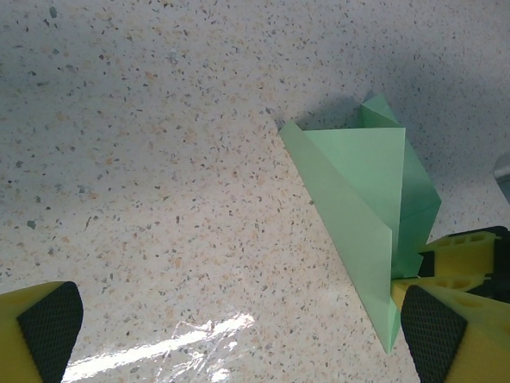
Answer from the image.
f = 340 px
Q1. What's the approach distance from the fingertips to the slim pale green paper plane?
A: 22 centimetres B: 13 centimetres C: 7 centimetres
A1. B

